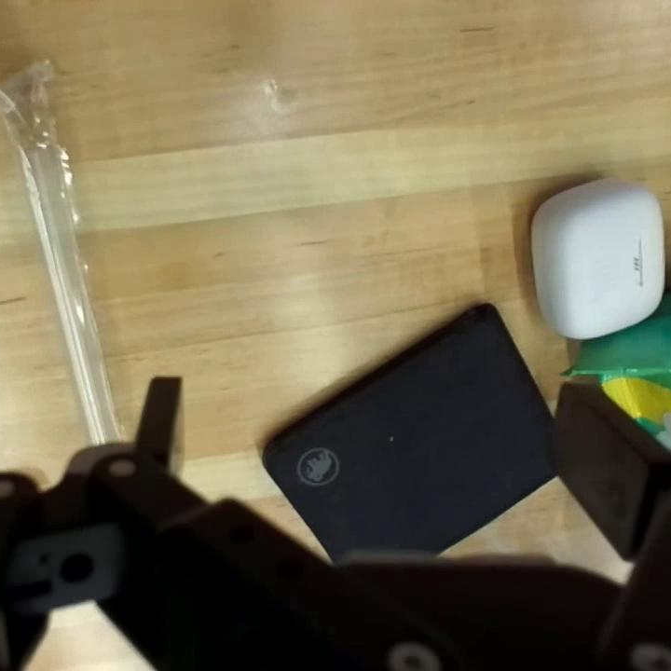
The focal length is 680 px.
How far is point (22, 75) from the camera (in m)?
0.233
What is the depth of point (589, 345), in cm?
28.7
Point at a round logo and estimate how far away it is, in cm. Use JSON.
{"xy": [317, 467], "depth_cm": 29.6}
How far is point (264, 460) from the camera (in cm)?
29.6
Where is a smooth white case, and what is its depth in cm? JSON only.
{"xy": [599, 222], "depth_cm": 25.6}
